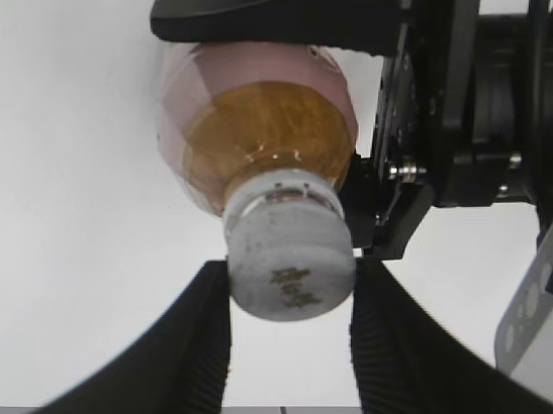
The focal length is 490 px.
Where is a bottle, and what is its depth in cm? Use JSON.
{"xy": [259, 122], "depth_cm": 13.2}
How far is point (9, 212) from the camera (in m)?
0.338
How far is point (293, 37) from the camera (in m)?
0.140
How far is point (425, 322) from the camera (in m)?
0.089
